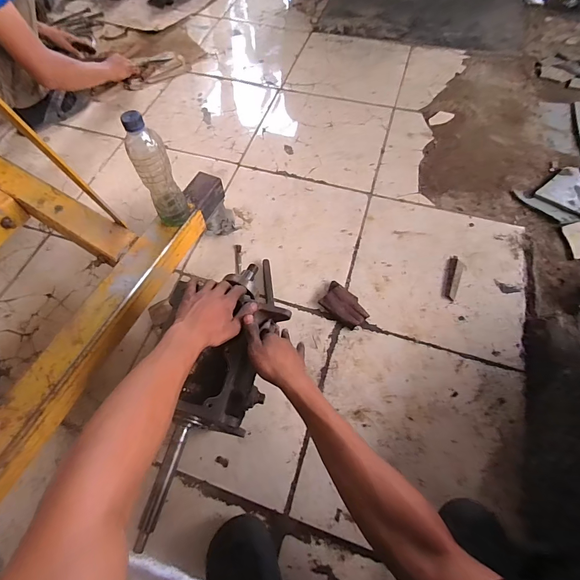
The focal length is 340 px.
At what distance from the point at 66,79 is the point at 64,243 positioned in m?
0.480

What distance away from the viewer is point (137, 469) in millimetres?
263

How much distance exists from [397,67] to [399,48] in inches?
4.31

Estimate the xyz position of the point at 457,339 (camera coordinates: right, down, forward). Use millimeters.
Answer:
(351, 105, 731)

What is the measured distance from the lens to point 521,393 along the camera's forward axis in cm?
70.5

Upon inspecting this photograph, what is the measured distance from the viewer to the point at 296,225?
0.902 metres

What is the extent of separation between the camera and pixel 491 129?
3.476 feet

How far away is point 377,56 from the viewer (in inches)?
49.16

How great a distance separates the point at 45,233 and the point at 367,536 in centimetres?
99.4

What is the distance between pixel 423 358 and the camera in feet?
2.389

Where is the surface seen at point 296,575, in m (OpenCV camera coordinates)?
(0.009, 0.471, 0.553)

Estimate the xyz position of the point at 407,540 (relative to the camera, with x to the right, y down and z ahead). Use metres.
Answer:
(0.120, 0.259, 0.353)

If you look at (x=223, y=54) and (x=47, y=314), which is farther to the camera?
(x=223, y=54)

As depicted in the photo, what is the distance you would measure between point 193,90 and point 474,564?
4.511 ft

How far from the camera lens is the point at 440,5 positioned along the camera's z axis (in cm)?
137.4

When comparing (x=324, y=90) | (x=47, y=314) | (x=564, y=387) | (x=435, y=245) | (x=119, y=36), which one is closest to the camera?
(x=564, y=387)

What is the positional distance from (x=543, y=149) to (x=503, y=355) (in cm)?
70.5

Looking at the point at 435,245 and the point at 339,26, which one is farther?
the point at 339,26

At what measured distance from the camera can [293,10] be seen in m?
1.416

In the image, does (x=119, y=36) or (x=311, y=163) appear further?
(x=119, y=36)

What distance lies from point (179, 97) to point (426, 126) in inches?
32.78

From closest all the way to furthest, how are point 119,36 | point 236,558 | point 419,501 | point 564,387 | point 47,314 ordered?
point 419,501 → point 236,558 → point 564,387 → point 47,314 → point 119,36

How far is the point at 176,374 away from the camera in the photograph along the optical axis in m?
0.362
